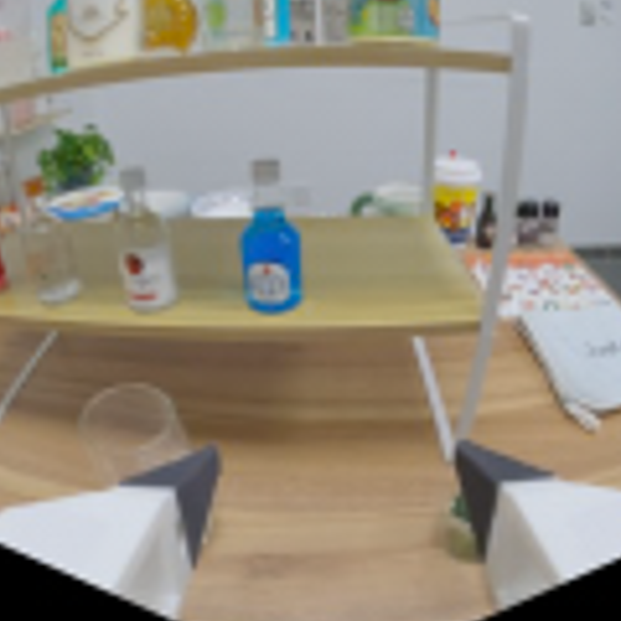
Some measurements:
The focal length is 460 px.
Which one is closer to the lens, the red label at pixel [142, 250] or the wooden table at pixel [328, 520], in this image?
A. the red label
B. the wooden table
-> A. the red label
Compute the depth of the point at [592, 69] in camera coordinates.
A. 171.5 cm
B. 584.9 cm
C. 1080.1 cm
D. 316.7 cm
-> A. 171.5 cm
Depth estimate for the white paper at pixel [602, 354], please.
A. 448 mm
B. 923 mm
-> A. 448 mm
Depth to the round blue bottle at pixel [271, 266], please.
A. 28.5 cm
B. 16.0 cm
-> A. 28.5 cm
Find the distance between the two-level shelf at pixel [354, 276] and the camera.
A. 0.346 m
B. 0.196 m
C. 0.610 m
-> A. 0.346 m
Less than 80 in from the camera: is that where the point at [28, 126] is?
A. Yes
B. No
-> A. Yes
